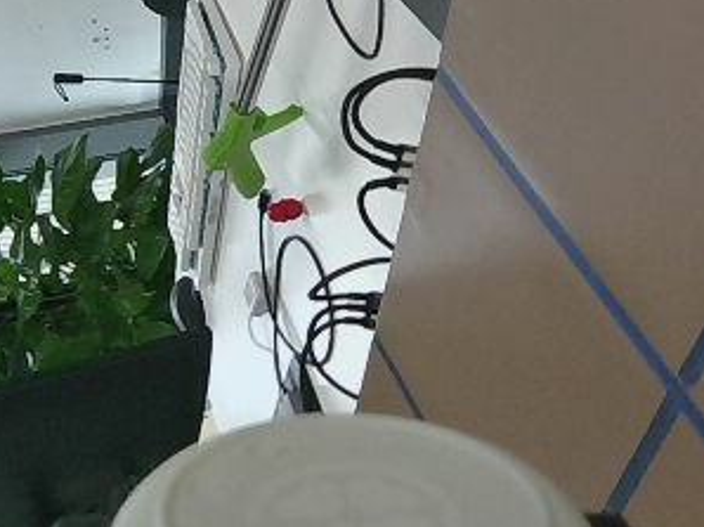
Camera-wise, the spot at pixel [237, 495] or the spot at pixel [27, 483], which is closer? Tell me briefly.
the spot at pixel [237, 495]

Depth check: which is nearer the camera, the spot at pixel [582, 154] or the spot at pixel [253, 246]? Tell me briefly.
Should be the spot at pixel [582, 154].

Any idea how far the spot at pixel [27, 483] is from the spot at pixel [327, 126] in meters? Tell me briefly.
Just about 0.452 m.

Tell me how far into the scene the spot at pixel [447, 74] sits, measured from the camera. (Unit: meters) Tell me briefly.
Around 0.634 m.

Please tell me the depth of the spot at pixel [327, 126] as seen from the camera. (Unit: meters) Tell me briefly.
That's 1.027 m.

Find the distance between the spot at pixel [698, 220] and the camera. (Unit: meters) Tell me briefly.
I'd estimate 0.468 m.

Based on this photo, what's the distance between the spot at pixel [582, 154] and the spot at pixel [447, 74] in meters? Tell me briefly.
0.128 m

